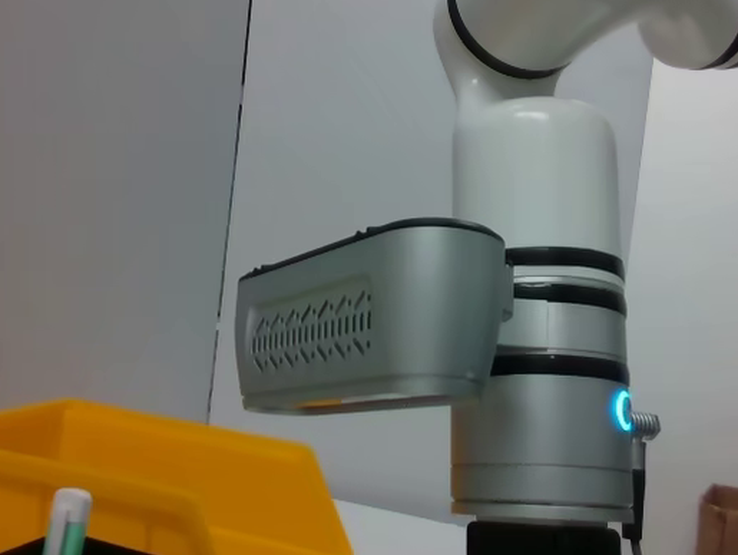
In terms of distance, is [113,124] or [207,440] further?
[113,124]

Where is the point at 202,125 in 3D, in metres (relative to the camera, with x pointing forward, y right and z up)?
(0.849, -0.162, 0.148)

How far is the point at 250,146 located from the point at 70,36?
28.5 centimetres

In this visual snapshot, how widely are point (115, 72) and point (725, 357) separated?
2.24 metres

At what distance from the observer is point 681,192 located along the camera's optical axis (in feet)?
8.40

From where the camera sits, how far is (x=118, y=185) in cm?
72.4

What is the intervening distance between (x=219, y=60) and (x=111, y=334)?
12.00 inches

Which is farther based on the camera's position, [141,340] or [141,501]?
[141,340]

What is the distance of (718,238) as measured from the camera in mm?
2539

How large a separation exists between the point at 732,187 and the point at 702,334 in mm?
425

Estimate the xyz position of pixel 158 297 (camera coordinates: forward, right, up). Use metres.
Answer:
(0.800, -0.195, -0.019)

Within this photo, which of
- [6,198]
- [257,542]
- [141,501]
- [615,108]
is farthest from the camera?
[615,108]

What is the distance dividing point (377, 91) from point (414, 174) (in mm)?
93

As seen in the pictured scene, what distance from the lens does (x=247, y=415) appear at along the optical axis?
906 millimetres

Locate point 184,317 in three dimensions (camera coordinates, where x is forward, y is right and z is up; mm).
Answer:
(847, -181, -39)

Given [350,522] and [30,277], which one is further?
[350,522]

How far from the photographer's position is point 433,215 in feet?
2.83

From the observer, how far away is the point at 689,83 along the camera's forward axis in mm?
2557

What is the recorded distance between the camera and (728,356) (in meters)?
2.54

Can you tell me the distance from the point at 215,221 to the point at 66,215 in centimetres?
23.8

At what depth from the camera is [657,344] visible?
259.0cm

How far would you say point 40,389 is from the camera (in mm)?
653

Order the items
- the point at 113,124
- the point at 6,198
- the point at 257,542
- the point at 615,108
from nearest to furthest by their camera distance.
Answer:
the point at 257,542 < the point at 6,198 < the point at 113,124 < the point at 615,108
